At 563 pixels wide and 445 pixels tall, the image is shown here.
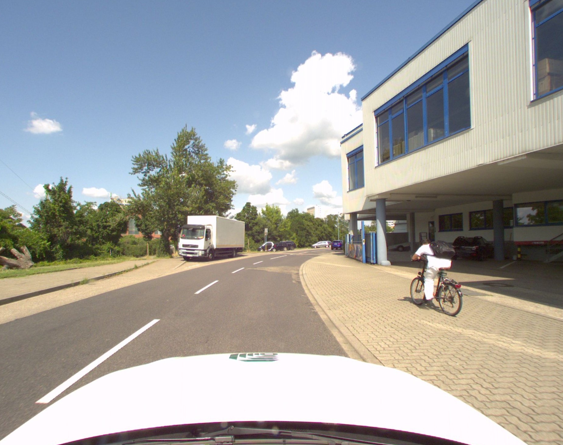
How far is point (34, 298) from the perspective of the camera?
728cm

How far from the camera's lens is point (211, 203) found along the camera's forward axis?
29.2m

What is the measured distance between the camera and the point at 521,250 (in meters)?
21.0

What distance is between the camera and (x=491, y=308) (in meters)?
6.87

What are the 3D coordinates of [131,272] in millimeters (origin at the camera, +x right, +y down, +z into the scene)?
(-7722, 2490, 14255)

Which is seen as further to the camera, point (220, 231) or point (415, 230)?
point (415, 230)

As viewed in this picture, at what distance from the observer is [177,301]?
7.15 metres

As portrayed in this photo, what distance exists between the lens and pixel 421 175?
50.5 ft

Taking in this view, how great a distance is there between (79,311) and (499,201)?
987 inches

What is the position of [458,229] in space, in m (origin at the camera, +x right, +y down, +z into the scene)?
(14.86, 0.70, 27.22)

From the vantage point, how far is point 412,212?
29.5 metres

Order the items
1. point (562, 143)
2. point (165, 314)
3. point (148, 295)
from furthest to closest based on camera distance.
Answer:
point (562, 143), point (148, 295), point (165, 314)

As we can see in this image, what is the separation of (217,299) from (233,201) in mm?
23674

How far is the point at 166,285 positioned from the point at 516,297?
33.6ft

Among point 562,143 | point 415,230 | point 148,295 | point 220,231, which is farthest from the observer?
point 415,230

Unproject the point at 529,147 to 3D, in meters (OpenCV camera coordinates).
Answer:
(8.09, -2.38, 10.98)

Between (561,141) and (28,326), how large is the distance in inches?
579

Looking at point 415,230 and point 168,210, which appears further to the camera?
point 415,230

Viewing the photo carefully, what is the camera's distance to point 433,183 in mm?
16281

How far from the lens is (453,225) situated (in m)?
30.6

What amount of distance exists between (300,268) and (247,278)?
6.23m

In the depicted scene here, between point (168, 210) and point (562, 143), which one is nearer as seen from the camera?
point (562, 143)

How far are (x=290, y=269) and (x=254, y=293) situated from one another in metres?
8.49
